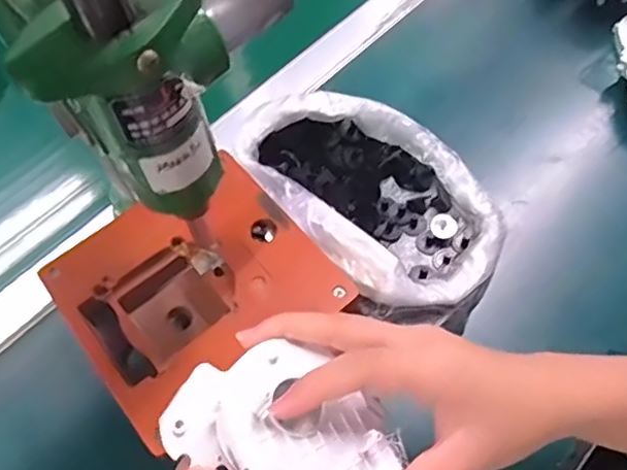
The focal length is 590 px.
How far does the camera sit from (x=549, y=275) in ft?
1.435

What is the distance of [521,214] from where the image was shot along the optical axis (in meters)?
0.469

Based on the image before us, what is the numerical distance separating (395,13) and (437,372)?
42.5 cm

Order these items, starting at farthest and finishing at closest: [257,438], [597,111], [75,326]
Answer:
[597,111]
[75,326]
[257,438]

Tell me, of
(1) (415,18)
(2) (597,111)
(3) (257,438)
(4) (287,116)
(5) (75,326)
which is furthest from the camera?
(1) (415,18)

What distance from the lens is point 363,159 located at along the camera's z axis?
19.10 inches

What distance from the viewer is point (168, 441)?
0.253 metres

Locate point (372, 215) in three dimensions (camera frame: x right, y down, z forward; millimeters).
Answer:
(46, -15, 461)

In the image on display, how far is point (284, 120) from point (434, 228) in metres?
0.143

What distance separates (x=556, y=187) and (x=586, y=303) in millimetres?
104

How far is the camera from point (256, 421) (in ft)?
0.818

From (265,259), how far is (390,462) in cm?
16.4

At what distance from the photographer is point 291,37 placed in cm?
116.3

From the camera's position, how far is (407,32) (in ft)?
1.872

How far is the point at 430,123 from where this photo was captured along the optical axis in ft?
1.730

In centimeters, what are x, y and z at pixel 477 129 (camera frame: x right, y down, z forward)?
(14.6, -9.4, 52.2)

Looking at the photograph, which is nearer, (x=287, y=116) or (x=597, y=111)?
(x=287, y=116)

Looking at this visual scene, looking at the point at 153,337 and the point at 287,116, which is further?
the point at 287,116

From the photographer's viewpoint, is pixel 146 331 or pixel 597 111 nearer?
pixel 146 331

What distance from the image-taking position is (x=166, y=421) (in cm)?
25.6

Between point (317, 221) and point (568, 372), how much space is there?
19.1 centimetres

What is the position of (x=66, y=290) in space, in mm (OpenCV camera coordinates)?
(-156, 35, 379)

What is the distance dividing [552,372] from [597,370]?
33 millimetres
